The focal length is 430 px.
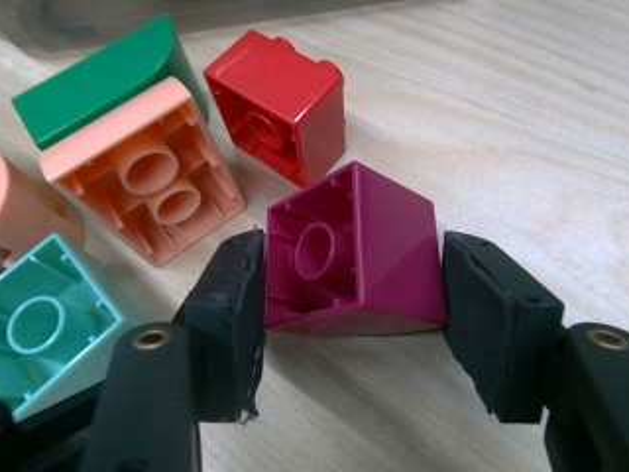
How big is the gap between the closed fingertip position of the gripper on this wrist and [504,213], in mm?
47

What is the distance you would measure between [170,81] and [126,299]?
0.056 metres

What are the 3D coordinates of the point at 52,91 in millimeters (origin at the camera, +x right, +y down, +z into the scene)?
(-70, -38, 113)

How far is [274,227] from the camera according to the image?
9.3 cm

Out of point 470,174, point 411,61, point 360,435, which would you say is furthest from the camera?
point 411,61

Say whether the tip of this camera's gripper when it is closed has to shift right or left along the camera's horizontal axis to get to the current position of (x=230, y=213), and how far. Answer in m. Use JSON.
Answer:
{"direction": "left", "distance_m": 0.034}

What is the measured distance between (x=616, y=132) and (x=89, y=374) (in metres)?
0.158

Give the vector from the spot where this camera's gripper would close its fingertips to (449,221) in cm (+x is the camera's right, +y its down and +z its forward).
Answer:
(2.8, -1.1, 0.9)

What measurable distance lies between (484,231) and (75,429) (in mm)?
104

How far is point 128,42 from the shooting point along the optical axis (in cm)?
11.8

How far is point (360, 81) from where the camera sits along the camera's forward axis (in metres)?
0.145

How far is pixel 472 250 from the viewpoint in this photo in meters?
0.084

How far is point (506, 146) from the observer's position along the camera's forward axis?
12.9cm

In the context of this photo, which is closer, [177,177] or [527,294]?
[527,294]

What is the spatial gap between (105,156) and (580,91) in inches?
5.52

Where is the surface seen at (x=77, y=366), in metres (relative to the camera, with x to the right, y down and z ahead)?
(-0.050, 0.028, 0.091)

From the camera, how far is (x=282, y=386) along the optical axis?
0.107m

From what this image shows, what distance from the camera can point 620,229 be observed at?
0.115 metres

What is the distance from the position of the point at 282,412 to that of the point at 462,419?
0.043 m

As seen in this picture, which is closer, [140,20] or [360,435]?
[360,435]

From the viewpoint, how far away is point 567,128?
13.0cm

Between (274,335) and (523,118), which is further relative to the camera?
(523,118)

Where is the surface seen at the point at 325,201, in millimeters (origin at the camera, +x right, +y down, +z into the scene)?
(2, -7, 88)

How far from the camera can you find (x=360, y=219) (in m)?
0.077

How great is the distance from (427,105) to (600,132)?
52mm

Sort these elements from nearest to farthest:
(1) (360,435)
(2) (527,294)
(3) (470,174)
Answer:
(2) (527,294)
(1) (360,435)
(3) (470,174)

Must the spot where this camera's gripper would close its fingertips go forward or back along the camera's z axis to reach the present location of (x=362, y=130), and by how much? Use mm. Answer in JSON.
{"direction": "forward", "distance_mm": 24}
